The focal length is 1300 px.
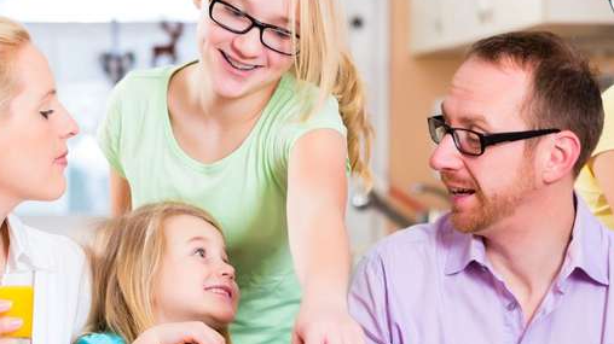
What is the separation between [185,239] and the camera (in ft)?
7.79

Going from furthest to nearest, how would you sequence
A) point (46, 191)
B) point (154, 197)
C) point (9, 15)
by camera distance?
point (9, 15) > point (154, 197) > point (46, 191)

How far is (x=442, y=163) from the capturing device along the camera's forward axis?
2.28 metres

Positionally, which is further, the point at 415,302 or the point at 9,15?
the point at 9,15

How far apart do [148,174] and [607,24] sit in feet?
8.11

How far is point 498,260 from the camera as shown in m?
2.34

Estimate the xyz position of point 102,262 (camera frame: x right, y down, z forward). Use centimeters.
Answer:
(-38, 17, 241)

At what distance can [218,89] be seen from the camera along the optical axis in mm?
2306

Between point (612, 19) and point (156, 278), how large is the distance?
260 centimetres

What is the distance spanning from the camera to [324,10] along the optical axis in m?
2.29

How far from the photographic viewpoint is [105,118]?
2.61 m

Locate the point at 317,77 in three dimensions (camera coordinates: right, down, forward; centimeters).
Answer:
(2, -17, 237)

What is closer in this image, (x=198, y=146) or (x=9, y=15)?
(x=198, y=146)

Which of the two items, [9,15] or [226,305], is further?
[9,15]

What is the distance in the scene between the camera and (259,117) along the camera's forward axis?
8.06ft

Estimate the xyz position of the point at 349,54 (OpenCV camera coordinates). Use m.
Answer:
(0.08, -0.22, 2.49)

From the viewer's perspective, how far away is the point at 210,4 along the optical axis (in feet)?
7.61

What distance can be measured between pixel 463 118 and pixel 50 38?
160 inches

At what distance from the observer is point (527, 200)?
7.55 feet

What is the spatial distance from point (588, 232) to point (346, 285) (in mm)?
514

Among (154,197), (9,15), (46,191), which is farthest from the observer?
(9,15)

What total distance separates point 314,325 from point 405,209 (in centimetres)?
426

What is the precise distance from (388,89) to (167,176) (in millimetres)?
3842
